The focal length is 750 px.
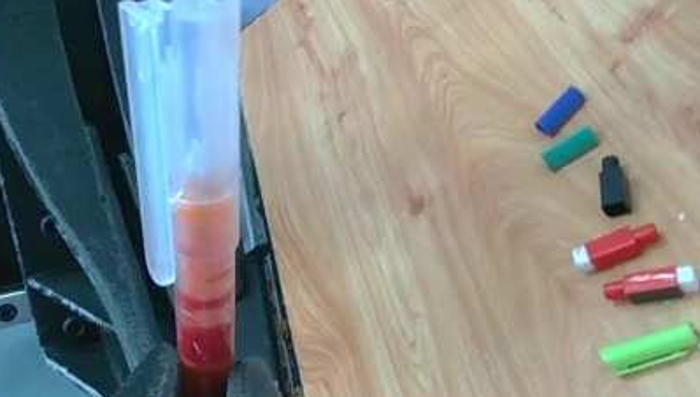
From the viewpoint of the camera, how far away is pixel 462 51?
0.568 m

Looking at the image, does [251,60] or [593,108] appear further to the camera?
[251,60]

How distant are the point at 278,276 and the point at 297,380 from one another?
3.20 inches

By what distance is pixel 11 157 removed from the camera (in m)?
0.183

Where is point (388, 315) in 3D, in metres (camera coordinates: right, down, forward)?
(0.023, 0.074, 0.476)

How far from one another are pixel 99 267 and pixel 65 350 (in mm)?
48

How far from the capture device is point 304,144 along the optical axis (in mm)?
620

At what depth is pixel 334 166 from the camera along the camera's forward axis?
1.919ft

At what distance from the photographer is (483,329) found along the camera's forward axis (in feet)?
1.413

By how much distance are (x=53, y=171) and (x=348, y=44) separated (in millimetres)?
510

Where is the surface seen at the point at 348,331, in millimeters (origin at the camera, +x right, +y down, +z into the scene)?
(-2, 86, 487)

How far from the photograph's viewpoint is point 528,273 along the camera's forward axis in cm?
43.5

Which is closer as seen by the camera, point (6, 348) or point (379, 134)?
point (379, 134)

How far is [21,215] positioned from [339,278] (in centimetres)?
34.2

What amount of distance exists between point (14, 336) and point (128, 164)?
0.650 meters

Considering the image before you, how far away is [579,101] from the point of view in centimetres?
47.7

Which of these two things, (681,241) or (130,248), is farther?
(681,241)

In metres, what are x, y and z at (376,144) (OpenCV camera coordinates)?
(0.017, -0.038, 0.568)

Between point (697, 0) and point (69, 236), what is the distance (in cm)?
42.2

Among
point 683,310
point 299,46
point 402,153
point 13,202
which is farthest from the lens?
point 299,46

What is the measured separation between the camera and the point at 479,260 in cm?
46.0

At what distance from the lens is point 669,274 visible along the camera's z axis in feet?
1.240

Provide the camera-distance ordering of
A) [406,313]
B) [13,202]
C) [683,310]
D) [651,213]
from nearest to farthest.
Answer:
[13,202]
[683,310]
[651,213]
[406,313]
